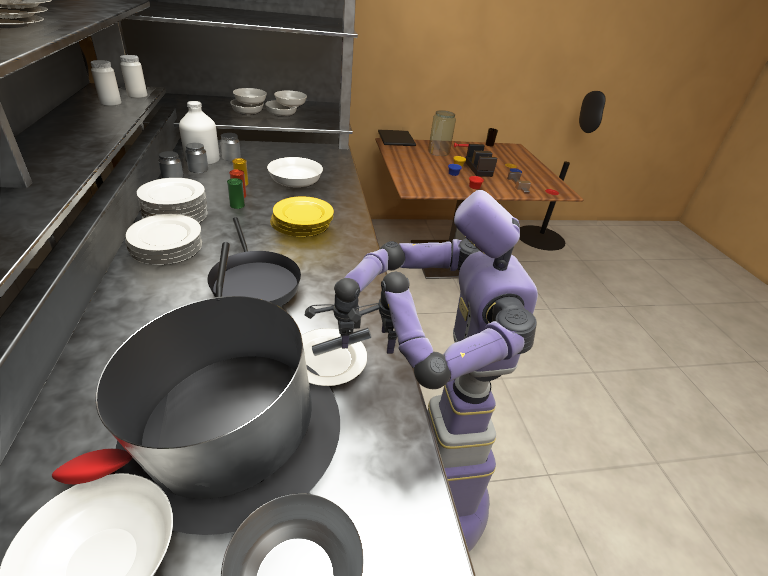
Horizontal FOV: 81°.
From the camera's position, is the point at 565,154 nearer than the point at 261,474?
No

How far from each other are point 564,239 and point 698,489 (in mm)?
2353

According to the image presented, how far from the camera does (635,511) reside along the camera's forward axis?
2030mm

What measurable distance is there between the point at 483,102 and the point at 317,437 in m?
3.153

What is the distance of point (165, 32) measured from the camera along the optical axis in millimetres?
2765

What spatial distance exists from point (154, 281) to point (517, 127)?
3127 millimetres

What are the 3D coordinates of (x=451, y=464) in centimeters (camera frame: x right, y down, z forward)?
(23.2, 60.7, 153.8)

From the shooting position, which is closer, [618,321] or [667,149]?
[618,321]

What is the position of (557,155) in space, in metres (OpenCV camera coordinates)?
(1.515, -1.157, 3.907)

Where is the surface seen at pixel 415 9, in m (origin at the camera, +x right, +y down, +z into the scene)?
(0.215, -1.900, 3.052)

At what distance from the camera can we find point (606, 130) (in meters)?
3.839

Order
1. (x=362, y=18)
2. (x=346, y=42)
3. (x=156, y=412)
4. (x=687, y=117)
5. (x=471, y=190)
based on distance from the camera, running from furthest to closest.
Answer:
(x=687, y=117) → (x=362, y=18) → (x=471, y=190) → (x=346, y=42) → (x=156, y=412)

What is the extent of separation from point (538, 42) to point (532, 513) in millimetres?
3153

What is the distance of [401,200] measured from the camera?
3.922 m

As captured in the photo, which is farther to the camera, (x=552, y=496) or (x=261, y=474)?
(x=552, y=496)

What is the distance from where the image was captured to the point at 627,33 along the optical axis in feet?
11.086

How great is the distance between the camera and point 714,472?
2.235m

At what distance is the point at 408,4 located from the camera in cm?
302.8

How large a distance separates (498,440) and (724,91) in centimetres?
369.7

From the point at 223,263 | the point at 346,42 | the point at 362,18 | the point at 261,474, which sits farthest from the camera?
the point at 362,18

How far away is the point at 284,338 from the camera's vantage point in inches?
46.81

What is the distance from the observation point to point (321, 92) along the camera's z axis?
10.253ft

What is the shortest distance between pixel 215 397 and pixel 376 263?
560mm
